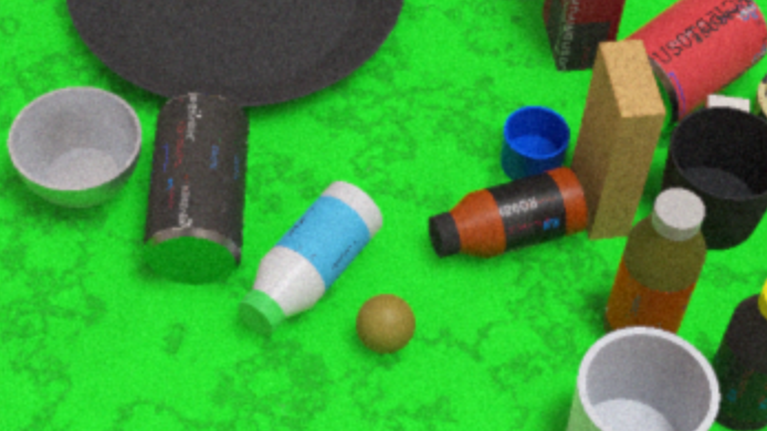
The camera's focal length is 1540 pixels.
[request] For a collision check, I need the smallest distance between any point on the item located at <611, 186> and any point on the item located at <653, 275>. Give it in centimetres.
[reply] 4.7 cm.
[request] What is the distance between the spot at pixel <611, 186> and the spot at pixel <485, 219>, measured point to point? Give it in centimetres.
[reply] 8.8 cm.
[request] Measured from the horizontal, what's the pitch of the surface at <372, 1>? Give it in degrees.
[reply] 31 degrees.
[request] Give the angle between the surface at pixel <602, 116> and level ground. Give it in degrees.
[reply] 90 degrees.
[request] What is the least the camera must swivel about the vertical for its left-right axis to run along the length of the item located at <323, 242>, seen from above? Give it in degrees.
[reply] 55 degrees.
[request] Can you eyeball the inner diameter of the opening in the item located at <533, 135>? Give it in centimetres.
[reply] 4.3 cm.
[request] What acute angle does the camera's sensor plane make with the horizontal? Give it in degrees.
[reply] 36 degrees.
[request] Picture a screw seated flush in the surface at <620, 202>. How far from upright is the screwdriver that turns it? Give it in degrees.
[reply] 90 degrees.
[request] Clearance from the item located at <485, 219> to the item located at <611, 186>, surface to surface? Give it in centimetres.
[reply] 0.7 cm.
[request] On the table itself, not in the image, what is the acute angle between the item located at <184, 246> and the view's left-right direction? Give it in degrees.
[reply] 90 degrees.
